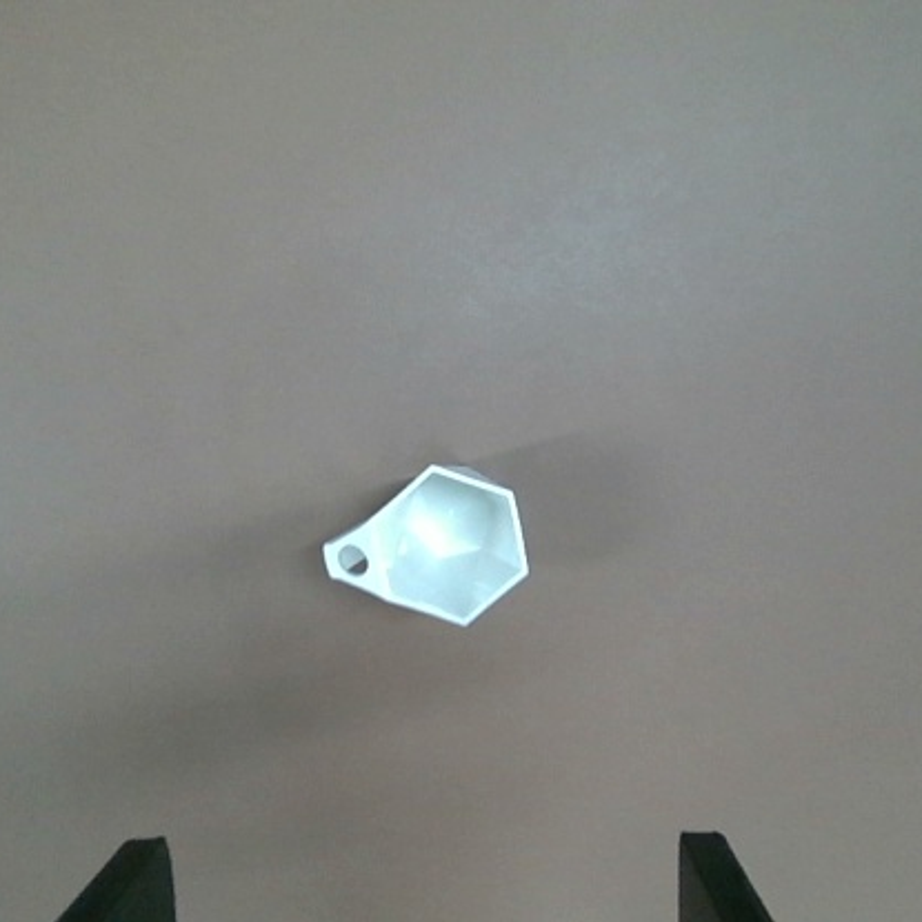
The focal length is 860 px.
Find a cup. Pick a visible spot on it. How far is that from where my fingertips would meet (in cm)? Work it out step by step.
Where the fingertips would meet: pixel (426, 849), depth: about 16.4 cm
Cup: pixel (443, 549), depth: about 52.3 cm
Ahead = object depth - fingertip depth = 52.3 - 16.4 = 35.9 cm
Right of the fingertips: about -1.3 cm
Down from the fingertips: about -5.2 cm
Straight-line distance = sqrt(ahead^2 + right^2 + down^2) = sqrt(35.9^2 + (-1.3)^2 + (-5.2)^2) = 36.3 cm
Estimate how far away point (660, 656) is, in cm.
56.7
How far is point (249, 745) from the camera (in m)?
0.58
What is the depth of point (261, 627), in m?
0.56
